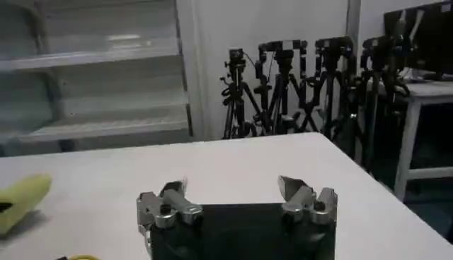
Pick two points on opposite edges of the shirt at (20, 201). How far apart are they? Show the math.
Physical span: about 5.4 cm
Endpoints: (7, 186), (30, 211)
Span in the image = sqrt((30 - 7)^2 + (211 - 186)^2) = 34 px
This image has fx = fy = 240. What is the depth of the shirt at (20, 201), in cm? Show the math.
Distance from the camera = focal length * physical span / span in the image = 240 * 5.4 / 34 = 38.1 cm
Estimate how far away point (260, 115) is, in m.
1.31
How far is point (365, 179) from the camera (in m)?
0.47
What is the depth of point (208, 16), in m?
1.55
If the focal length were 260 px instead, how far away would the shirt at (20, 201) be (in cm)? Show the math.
Distance from the camera = focal length * physical span / span in the image = 260 * 5.4 / 34 = 41.3 cm
